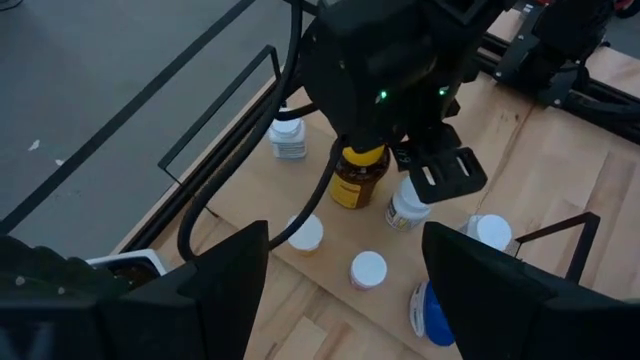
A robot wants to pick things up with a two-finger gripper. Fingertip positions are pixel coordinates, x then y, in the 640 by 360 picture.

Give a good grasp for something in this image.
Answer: [[347, 254], [385, 290]]

